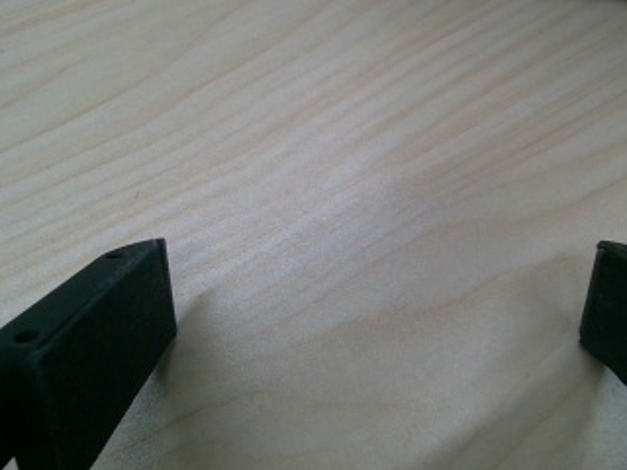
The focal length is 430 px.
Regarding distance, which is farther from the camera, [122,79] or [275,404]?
[122,79]

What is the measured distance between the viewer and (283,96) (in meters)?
0.130

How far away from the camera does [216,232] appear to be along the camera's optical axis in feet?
0.366

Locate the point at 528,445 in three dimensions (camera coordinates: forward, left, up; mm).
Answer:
(82, -43, -42)

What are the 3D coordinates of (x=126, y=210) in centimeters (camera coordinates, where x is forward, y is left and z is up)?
(11.6, 5.0, 0.7)

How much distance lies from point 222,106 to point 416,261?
0.246 ft

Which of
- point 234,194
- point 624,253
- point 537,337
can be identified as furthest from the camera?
point 234,194

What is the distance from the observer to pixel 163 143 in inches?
4.94

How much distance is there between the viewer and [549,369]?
0.288 ft

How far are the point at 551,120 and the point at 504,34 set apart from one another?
0.124 feet

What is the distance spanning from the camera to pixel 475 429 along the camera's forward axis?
0.276 feet

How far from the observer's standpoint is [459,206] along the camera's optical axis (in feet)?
0.349

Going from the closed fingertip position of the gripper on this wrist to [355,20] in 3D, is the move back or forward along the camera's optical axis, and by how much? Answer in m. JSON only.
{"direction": "forward", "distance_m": 0.031}

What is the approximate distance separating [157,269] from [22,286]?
0.169 ft

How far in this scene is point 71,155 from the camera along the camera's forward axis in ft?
0.413

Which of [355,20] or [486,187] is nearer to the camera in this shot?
[486,187]

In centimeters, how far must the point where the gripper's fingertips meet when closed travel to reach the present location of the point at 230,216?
4.0

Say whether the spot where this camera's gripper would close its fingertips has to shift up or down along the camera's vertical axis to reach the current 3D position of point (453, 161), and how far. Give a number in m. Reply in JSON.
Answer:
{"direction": "up", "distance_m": 0.026}

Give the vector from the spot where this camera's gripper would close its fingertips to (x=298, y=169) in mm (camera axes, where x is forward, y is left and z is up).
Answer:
(5, 21, 24)

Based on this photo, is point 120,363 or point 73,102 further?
point 73,102

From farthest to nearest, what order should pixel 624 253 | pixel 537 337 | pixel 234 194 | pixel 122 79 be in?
pixel 122 79, pixel 234 194, pixel 537 337, pixel 624 253

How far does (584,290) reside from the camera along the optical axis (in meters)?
0.097

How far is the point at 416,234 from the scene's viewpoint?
0.104m

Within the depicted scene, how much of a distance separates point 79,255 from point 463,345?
97mm

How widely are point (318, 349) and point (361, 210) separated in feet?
0.119

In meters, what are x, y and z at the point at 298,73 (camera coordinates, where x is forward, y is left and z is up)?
(0.134, 0.004, 0.051)
